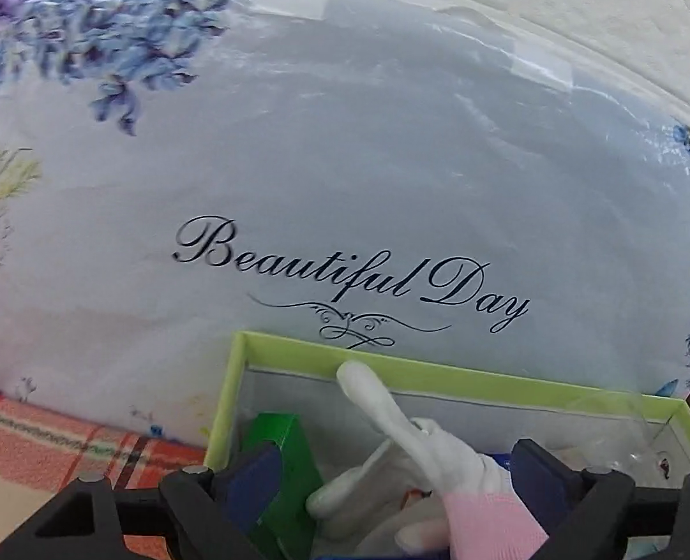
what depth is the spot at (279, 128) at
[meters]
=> The depth is 0.19 m.
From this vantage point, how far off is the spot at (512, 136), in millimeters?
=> Estimated at 188 mm.
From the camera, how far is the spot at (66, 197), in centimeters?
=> I'd estimate 20 cm.
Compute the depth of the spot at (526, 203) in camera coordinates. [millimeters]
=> Roughly 201 mm.
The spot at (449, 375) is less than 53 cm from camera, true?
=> yes
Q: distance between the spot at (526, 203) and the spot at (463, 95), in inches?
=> Straight line: 2 in.
